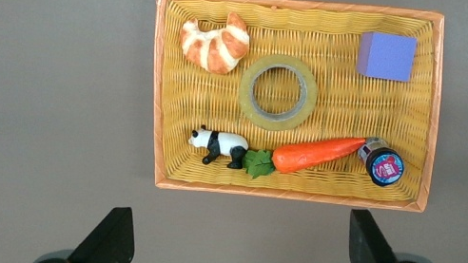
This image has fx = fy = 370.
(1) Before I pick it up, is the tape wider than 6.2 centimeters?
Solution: yep
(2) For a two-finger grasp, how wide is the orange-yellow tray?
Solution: 28.0 centimeters
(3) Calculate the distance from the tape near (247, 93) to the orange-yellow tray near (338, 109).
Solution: 14.9 centimeters
